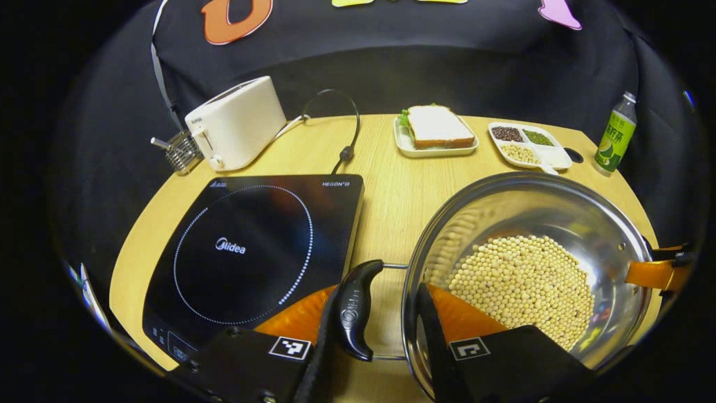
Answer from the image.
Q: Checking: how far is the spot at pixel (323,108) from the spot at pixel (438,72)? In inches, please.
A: 13.0
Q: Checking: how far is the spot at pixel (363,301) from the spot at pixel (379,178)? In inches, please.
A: 9.1
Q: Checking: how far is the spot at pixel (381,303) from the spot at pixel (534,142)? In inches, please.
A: 15.7
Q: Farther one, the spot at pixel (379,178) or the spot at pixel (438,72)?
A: spot at pixel (438,72)
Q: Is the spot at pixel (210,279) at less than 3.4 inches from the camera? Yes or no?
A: No.
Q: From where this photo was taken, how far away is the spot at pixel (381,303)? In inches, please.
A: 7.7
